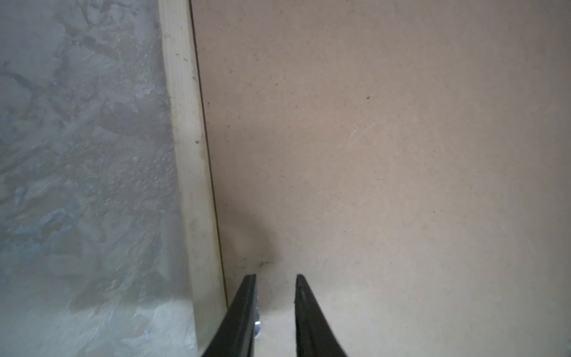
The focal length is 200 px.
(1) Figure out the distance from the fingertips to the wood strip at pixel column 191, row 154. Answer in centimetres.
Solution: 7.7 centimetres
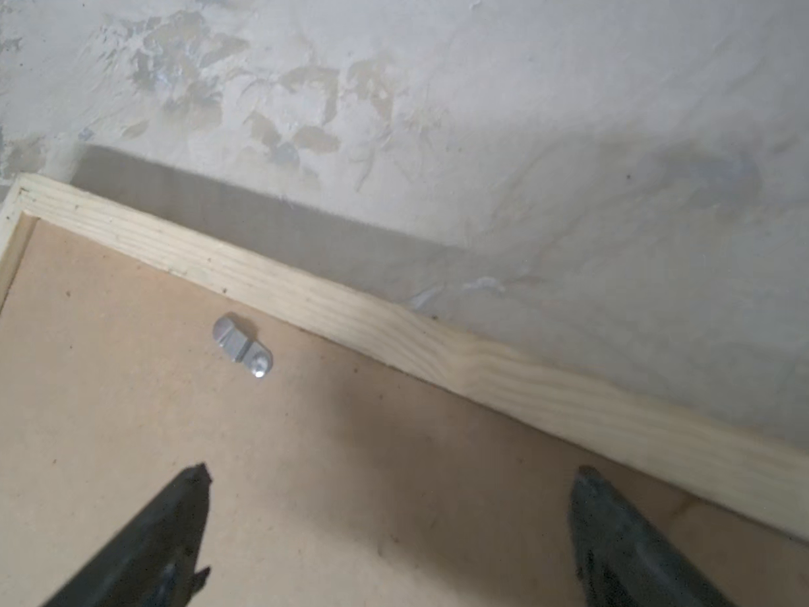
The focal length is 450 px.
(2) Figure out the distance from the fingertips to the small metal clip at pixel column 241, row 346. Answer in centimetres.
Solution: 7.2 centimetres
